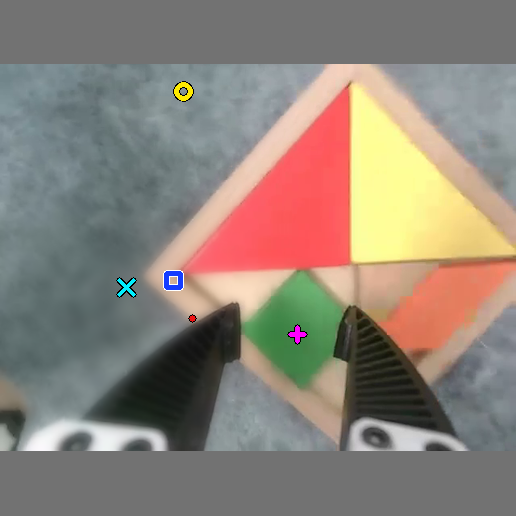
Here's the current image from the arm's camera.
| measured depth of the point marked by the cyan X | 15.7 centimetres |
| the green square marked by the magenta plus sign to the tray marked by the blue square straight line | 5.6 centimetres |
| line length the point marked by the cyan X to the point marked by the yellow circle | 8.4 centimetres |
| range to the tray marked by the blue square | 14.9 centimetres |
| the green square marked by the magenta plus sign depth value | 15.3 centimetres |
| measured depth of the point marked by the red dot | 15.4 centimetres |
